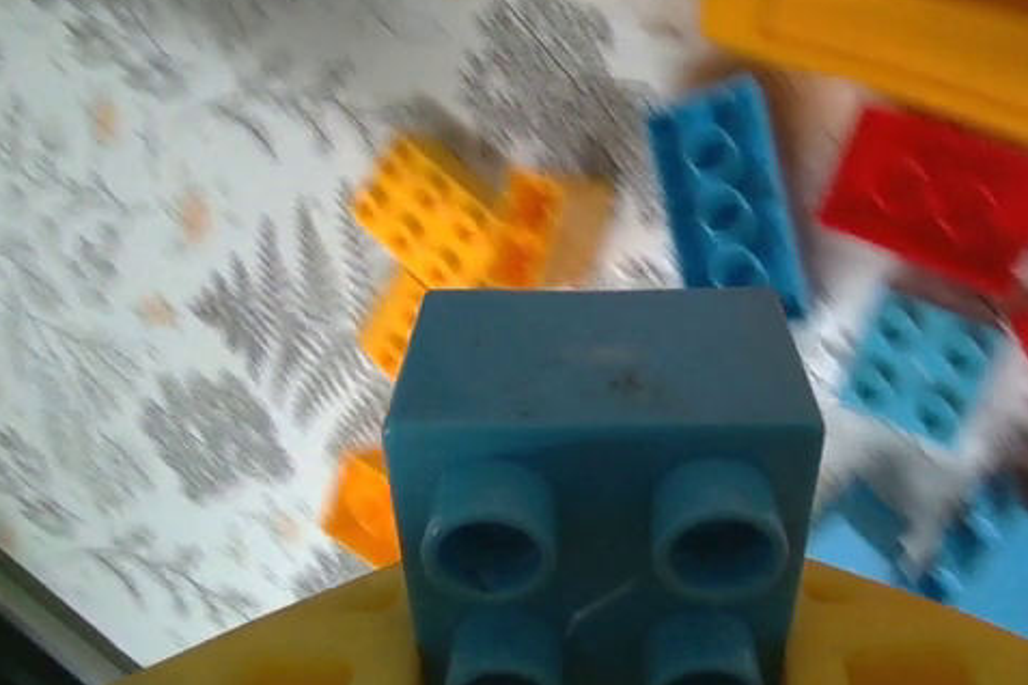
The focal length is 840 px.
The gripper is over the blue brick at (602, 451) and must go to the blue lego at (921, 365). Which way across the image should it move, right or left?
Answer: right
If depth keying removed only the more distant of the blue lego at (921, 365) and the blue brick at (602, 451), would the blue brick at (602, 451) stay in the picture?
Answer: yes
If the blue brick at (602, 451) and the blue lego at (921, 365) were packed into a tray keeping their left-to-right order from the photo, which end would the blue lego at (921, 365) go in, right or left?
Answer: right
